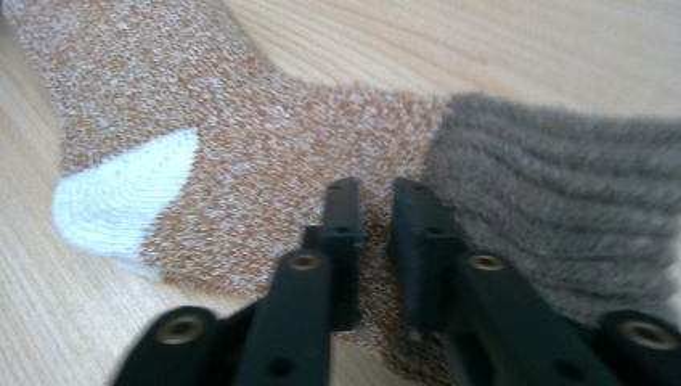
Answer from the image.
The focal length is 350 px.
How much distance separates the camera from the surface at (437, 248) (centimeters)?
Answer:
7.6 centimeters.
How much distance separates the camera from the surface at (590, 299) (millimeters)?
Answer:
94 millimeters.
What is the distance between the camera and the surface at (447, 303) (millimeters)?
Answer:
77 millimeters.
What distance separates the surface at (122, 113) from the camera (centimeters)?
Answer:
16.9 centimeters.
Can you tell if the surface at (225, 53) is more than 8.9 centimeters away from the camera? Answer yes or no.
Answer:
Yes.
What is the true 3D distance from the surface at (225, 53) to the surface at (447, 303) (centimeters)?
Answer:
16.4 centimeters.
